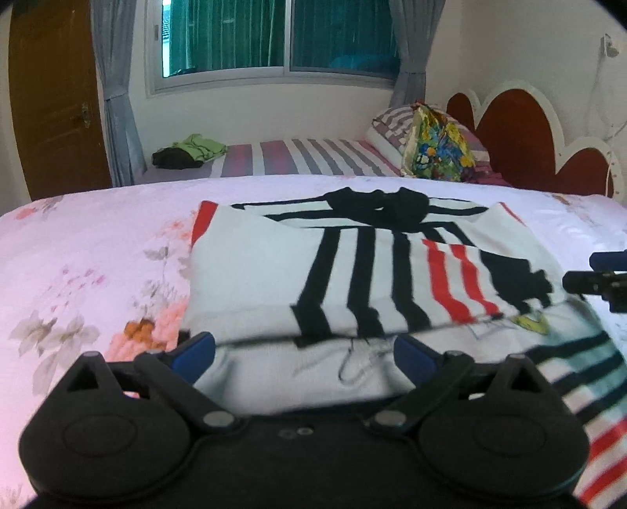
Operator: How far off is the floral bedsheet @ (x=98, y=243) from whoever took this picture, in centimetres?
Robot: 29.0
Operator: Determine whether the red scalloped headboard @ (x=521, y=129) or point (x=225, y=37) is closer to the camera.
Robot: red scalloped headboard @ (x=521, y=129)
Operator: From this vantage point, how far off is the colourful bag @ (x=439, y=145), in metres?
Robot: 1.204
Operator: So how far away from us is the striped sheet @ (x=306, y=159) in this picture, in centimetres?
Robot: 139.2
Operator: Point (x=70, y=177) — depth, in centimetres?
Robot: 144.6
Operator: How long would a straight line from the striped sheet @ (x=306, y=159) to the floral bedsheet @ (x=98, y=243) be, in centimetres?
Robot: 124.0
